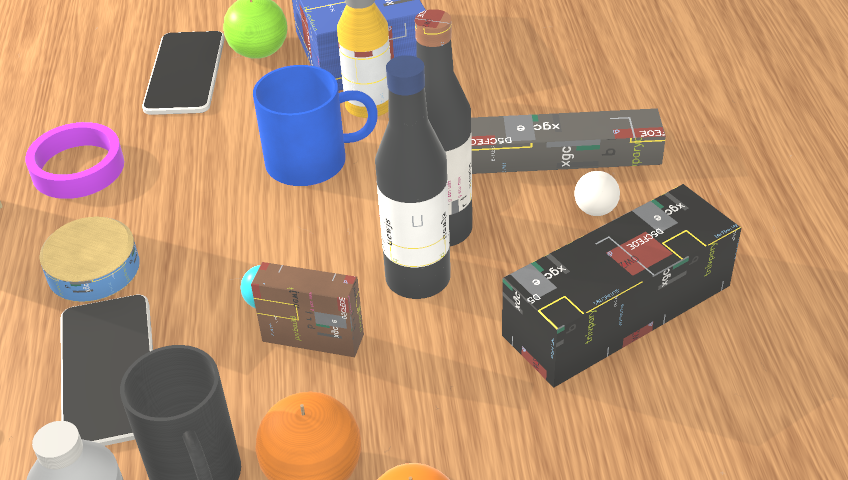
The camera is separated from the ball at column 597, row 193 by 1.08 m.
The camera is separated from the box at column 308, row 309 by 0.96 m.
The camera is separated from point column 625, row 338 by 0.98 m.
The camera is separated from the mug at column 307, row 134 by 1.12 m.
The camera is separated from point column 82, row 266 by 1.04 m.
